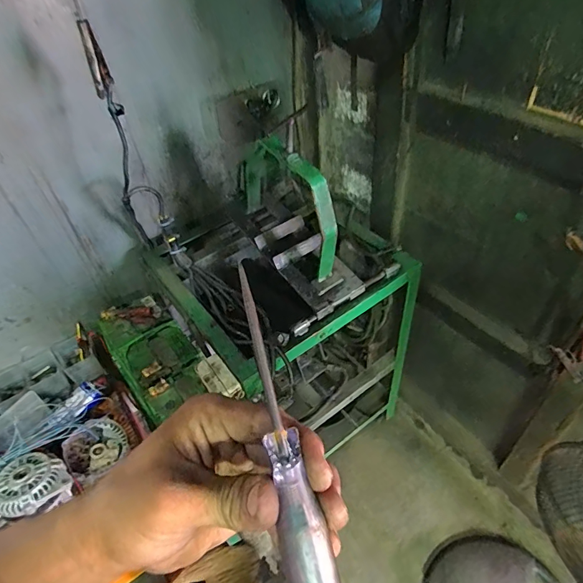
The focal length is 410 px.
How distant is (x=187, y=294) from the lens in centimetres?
104.5

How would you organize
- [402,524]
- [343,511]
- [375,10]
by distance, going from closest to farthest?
[343,511]
[375,10]
[402,524]

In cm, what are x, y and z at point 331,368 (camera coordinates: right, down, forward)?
(11.9, 22.9, 121.6)

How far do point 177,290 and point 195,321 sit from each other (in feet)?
0.509

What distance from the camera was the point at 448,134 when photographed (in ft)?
2.889

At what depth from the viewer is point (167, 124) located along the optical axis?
1.061 meters

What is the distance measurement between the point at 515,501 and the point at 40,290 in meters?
1.591

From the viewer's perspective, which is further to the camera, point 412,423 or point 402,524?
point 412,423

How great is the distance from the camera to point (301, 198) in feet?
3.965

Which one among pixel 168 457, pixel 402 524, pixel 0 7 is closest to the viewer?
pixel 168 457

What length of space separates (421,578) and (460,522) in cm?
21.3

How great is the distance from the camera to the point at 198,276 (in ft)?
3.333

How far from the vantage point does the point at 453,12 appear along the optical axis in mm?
766

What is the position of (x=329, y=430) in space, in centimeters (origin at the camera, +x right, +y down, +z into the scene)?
(14.2, 52.5, 154.3)

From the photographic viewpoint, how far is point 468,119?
82.4 centimetres

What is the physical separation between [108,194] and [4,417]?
0.637 meters

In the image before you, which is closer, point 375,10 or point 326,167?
point 375,10

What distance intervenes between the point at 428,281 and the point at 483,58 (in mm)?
603

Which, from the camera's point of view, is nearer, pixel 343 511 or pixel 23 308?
pixel 343 511

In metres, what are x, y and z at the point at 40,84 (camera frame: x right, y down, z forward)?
(-0.517, -0.427, 0.842)

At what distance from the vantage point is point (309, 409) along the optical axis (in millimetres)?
1189

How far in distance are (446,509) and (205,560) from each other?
0.788 m

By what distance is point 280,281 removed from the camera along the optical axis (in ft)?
3.999
